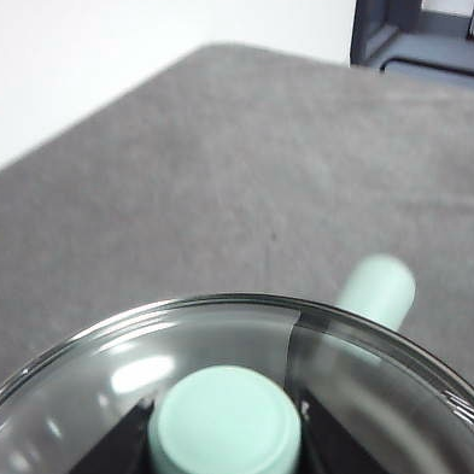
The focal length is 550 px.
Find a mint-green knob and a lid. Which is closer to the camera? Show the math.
Mint-green knob: at (224, 437), depth ≈ 10.3 cm
Lid: at (413, 413), depth ≈ 16.2 cm
Compare the depths: 10.3 < 16.2
Closer to the camera: mint-green knob
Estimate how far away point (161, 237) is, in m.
0.469
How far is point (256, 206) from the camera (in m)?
0.500
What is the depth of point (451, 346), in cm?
37.8
